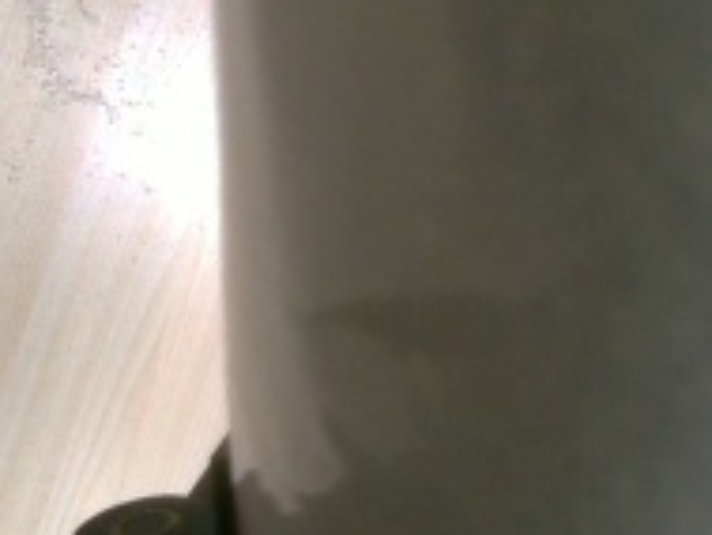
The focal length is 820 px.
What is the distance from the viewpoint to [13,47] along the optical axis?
0.187 meters

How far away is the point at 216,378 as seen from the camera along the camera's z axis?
322mm

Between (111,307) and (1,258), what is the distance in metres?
0.048

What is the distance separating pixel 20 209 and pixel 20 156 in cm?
1.2

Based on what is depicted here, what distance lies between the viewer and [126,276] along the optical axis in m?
0.248

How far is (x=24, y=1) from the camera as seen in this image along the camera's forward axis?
18.6cm

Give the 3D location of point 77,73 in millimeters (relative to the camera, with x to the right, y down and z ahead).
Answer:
(-63, -44, 206)

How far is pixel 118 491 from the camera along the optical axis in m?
0.279

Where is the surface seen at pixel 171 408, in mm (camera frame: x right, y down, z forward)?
(-62, 49, 297)

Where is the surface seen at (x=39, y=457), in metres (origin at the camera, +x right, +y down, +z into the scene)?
(-0.084, 0.052, 0.235)

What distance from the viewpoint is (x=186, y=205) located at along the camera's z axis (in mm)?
266

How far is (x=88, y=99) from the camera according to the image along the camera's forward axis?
212 millimetres

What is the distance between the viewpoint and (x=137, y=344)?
0.264 metres

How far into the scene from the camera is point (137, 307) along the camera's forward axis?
0.847 ft
